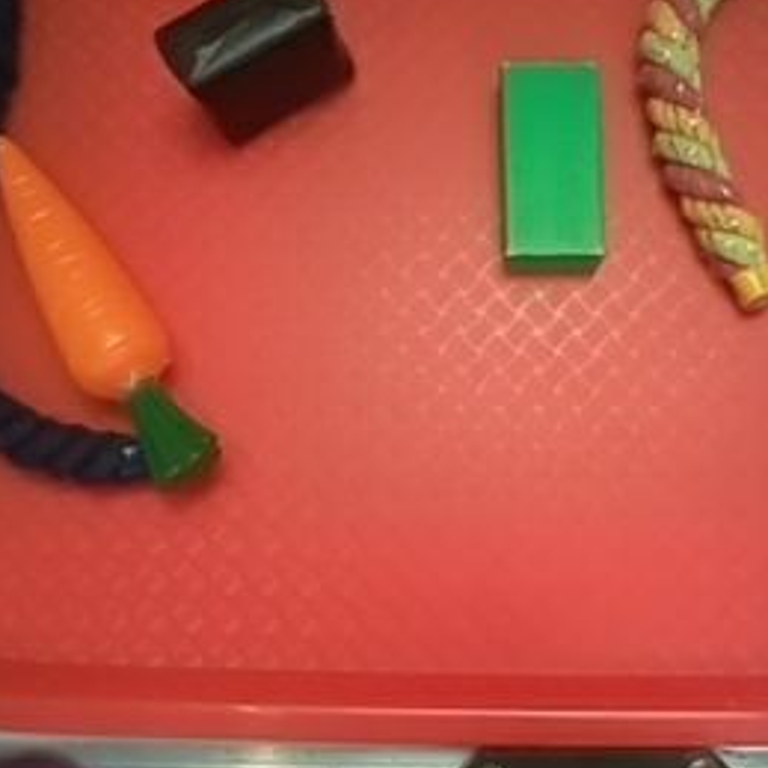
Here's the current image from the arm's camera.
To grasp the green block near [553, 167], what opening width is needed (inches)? Approximately 1.1 inches.
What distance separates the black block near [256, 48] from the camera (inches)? Approximately 10.3 inches.
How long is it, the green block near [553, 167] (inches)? Approximately 2.4 inches.
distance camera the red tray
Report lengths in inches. Approximately 11.3 inches.
